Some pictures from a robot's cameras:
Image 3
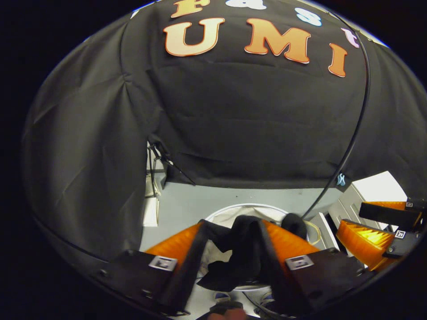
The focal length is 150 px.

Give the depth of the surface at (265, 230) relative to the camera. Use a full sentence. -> From the lens, the surface at (265, 230) is about 10.9 centimetres away.
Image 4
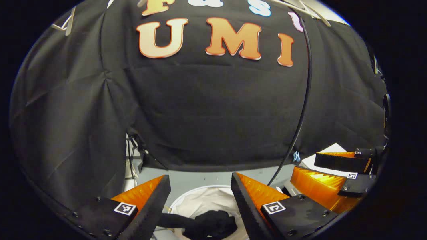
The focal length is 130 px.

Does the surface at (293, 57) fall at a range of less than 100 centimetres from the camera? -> yes
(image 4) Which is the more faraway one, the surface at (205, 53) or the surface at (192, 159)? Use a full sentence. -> For the surface at (205, 53) versus the surface at (192, 159), the deeper object is the surface at (192, 159).
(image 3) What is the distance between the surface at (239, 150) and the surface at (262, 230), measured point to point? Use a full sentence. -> Going straight from the surface at (239, 150) to the surface at (262, 230) covers 73.7 centimetres.
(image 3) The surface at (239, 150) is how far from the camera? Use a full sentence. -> Looking through the camera, the surface at (239, 150) is about 82.5 centimetres away.
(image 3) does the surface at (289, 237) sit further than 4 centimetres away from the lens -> yes
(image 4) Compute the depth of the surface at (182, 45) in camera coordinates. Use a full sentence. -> The surface at (182, 45) sits 57.3 centimetres from the camera.
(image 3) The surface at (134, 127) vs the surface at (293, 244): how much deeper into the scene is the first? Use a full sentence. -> The range offset of the surface at (134, 127) beyond the surface at (293, 244) is 61.5 centimetres.
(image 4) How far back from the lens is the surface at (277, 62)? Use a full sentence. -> The range from the camera to the surface at (277, 62) is 67.2 centimetres.
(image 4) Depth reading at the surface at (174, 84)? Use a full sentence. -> The distance from the camera to the surface at (174, 84) is 67.1 centimetres.
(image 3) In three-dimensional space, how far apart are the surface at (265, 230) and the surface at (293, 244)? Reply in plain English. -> Straight-line distance, the surface at (265, 230) to the surface at (293, 244): 3.3 centimetres.
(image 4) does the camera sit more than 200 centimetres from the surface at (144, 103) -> no
